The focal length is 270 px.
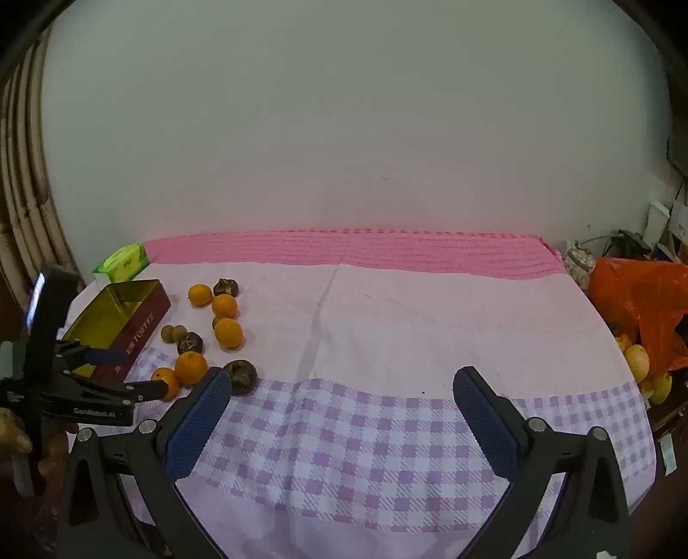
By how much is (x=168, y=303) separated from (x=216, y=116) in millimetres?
470

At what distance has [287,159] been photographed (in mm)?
570

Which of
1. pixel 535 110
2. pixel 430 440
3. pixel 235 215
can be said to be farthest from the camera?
pixel 235 215

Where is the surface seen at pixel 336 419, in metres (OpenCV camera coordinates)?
(-0.008, 0.136, 0.257)

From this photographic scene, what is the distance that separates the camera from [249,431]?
246 millimetres

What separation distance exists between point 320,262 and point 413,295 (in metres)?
0.200

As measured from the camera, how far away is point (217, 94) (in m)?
0.469

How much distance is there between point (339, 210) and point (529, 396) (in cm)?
56.0

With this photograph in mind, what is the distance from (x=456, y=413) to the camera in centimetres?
25.7

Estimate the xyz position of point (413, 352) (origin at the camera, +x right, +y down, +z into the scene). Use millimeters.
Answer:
(91, 81, 331)

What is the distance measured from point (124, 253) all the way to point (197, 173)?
29.7 cm

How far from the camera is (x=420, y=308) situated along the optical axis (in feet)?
1.330

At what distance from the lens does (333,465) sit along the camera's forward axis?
8.32 inches

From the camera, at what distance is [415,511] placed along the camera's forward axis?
17.3 centimetres

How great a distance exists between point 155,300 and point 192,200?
1.301 feet

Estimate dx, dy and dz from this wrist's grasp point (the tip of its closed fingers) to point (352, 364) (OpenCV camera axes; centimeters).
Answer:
(1.0, 5.5, 19.1)

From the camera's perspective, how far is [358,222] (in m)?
0.645

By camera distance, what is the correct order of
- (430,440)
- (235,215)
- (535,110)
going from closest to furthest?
(430,440)
(535,110)
(235,215)

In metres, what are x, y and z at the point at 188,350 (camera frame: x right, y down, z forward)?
(-0.219, 0.084, 0.324)

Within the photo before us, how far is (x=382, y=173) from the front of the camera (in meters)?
0.567

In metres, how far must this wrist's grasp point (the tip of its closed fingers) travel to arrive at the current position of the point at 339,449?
0.155

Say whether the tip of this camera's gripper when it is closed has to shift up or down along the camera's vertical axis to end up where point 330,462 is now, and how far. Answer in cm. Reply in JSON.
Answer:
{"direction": "down", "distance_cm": 12.6}

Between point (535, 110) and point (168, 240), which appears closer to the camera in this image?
point (535, 110)

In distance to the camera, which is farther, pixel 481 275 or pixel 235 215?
pixel 235 215

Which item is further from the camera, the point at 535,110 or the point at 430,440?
the point at 535,110

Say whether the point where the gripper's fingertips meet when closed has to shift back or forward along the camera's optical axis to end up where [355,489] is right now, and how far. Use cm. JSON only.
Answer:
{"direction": "forward", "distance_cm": 6.3}

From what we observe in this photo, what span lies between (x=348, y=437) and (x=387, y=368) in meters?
0.103
